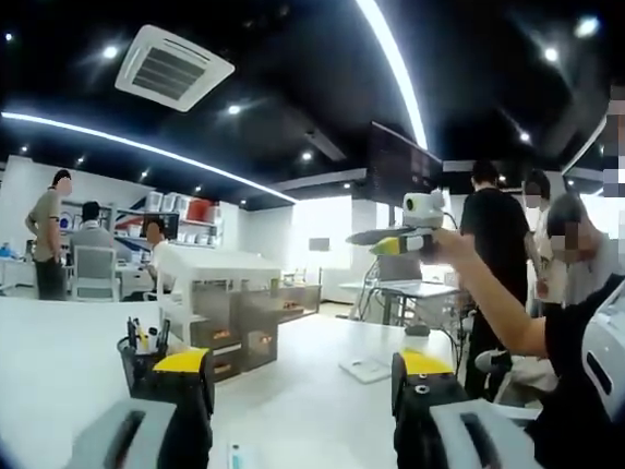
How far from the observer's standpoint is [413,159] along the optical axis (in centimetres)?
100.8

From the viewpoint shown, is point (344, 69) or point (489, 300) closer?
point (489, 300)

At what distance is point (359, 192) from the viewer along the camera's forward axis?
17.095 ft

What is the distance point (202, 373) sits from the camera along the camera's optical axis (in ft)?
0.26

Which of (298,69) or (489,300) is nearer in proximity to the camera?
(489,300)

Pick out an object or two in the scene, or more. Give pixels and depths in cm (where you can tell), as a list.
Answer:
- dark pen cup (137, 358): 21.9 cm
- grey drawer organiser (244, 322)
- white desk (37, 349)
- white box (217, 267): 35.7 cm

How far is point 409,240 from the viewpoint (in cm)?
37.2

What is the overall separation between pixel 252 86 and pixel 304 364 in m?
2.79

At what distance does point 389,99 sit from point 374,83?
345mm

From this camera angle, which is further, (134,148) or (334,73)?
(134,148)

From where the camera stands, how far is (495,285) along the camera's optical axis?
0.34 meters

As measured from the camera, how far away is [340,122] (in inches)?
117.91

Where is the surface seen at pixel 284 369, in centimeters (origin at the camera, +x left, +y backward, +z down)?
(6.0, -43.8, 29.3)

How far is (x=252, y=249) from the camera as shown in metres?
5.95

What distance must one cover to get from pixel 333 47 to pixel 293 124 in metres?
1.52

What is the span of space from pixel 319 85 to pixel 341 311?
3794 mm

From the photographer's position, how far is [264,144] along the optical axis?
3617 millimetres

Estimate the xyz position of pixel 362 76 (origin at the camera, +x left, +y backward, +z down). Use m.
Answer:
(-0.564, -2.052, -1.727)
